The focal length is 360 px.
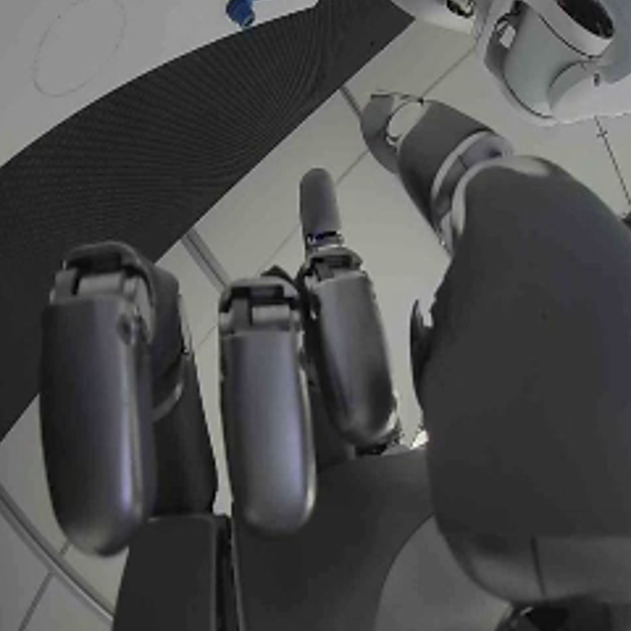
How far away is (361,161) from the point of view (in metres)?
1.39

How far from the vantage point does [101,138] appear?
28.4 centimetres

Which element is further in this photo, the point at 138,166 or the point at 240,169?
the point at 240,169

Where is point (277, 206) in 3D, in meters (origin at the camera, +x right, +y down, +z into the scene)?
(-0.159, -0.342, 1.412)

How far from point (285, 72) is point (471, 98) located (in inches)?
47.10

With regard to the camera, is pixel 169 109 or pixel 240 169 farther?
pixel 240 169

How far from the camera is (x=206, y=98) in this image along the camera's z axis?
40.6 centimetres

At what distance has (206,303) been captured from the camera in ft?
4.64

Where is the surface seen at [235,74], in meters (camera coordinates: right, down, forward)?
(-0.113, -0.237, 0.414)

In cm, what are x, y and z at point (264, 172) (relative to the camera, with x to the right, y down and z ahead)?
(-20.9, -43.2, 134.2)

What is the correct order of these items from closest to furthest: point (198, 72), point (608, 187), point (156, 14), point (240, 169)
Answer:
point (156, 14) < point (198, 72) < point (240, 169) < point (608, 187)

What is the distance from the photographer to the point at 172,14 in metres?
0.22

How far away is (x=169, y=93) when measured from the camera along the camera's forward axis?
0.33 meters

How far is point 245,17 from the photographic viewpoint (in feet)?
0.88

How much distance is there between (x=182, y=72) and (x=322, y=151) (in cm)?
114.9

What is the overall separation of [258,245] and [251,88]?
0.95 m

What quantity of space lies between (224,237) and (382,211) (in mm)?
627

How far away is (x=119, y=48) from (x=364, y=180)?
125.5 cm

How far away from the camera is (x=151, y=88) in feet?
0.95

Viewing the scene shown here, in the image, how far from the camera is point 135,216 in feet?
1.69

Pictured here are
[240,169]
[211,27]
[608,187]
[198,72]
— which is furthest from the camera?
[608,187]

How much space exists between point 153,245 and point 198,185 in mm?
144
